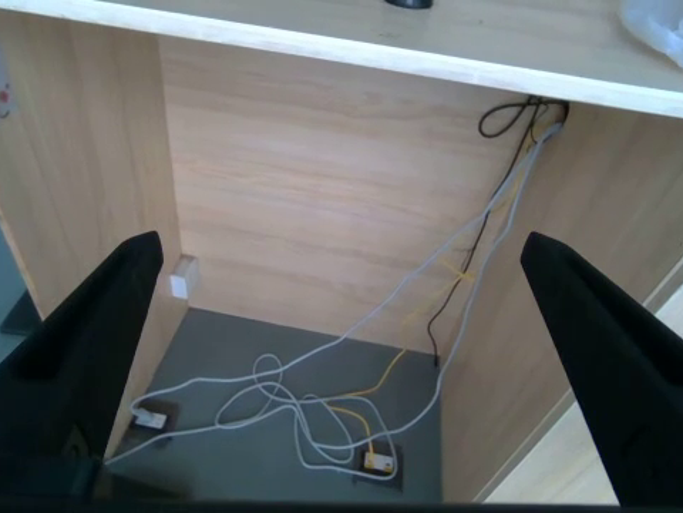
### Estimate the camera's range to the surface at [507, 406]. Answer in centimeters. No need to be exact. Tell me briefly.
The z-distance from the camera to the surface at [507, 406] is 84 centimeters.

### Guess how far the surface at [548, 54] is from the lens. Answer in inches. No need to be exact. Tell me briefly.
Looking through the camera, the surface at [548, 54] is about 16 inches away.

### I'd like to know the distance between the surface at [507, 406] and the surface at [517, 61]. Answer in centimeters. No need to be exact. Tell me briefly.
The estimated distance from the surface at [517, 61] to the surface at [507, 406] is 63 centimeters.

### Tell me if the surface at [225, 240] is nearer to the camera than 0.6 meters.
No.

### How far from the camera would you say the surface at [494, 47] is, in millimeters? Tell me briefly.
The surface at [494, 47] is at a depth of 413 millimeters.

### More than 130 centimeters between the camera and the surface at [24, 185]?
No.

